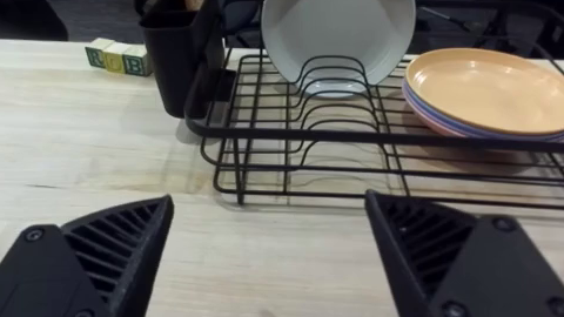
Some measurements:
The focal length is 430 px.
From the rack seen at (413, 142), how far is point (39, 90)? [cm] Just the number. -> 46.6
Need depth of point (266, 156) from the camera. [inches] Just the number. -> 17.7
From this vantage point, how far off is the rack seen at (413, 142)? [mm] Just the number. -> 329
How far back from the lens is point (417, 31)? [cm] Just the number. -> 295.6
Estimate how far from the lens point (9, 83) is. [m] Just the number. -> 0.549
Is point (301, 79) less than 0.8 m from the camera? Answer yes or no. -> Yes
